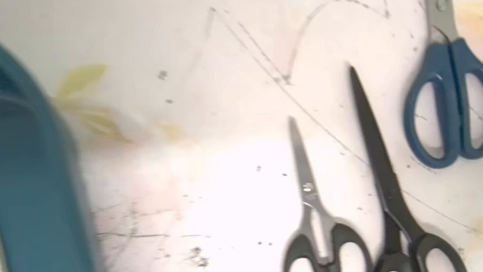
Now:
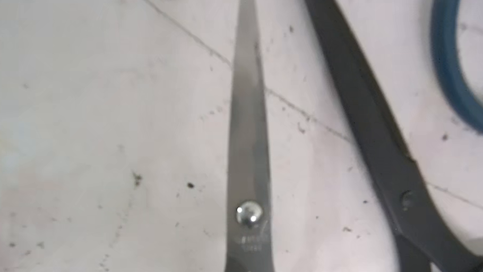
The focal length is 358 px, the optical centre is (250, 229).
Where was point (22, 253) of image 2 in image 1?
[189, 201]
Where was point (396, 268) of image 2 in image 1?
[382, 233]
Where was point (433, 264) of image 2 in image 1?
[401, 232]
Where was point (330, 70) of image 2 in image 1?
[357, 126]
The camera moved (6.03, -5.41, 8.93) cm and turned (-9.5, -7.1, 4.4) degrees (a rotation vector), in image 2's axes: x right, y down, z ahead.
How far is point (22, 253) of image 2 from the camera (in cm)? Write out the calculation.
Match in image 1: (189, 201)
Lens distortion: small
With the camera's turn undone = (189, 201) rotated by (9.5, 7.1, -4.4) degrees = (229, 144)
Disparity in x = 229 - 22 = 207 px
Pixels from centre = 229 - 250 = -21 px
Depth = (focal length * move right - pixels from centre * move ahead) / disparity = (358 * 6.03 - (-21) * 8.93) / 207 = (2158.74 - (-187.53)) / 207 = 2346.27 / 207 = 11.3 cm
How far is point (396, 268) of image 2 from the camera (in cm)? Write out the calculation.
Match in image 1: (382, 233)
Lens distortion: small
With the camera's turn undone = (382, 233) rotated by (9.5, 7.1, -4.4) degrees = (435, 159)
Disparity in y = 159 - 268 = -109 px
Pixels from centre = 159 - 229 = -70 px
Depth = (focal length * move down - pixels from centre * move ahead) / disparity = (358 * (-5.41) - (-70) * 8.93) / (-109) = (-1936.78 - (-625.1)) / (-109) = -1311.68 / (-109) = 12.0 cm
